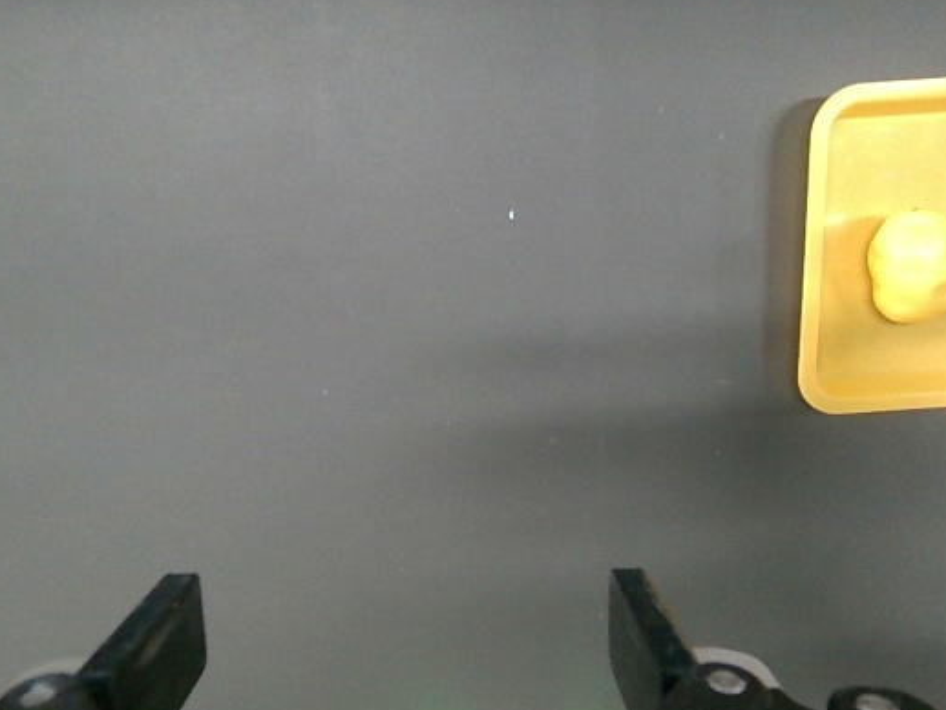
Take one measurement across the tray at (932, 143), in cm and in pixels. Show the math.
Real size ≈ 26.8 cm
Opposite edges: (914, 81), (914, 407)
Apparent size = 407 − 81 = 326 px
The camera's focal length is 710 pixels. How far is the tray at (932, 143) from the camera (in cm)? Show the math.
Distance from the camera = focal length × real size ÷ apparent size = 710 × 26.8 ÷ 326 = 58.4 cm
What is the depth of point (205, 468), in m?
0.635
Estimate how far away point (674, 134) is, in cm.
56.5
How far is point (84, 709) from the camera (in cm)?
10.1
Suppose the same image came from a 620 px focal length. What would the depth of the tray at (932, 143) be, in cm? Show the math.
Distance from the camera = focal length × real size ÷ apparent size = 620 × 26.8 ÷ 326 = 51.0 cm
